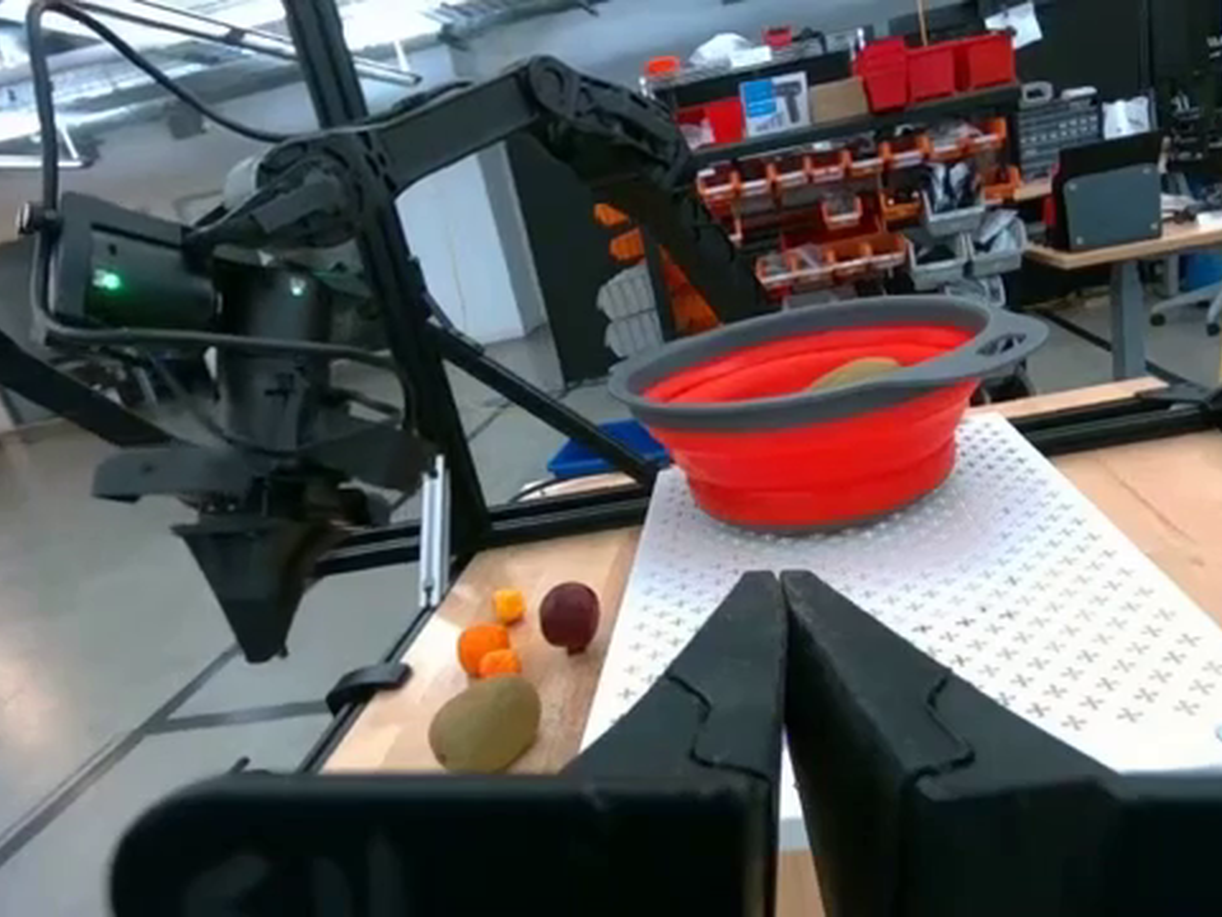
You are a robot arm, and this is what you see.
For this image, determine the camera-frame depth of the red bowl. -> Around 14.2 in
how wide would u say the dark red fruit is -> Around 1.8 in
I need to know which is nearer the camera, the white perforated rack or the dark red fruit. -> The white perforated rack
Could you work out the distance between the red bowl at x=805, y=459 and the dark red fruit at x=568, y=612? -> Around 11.7 in
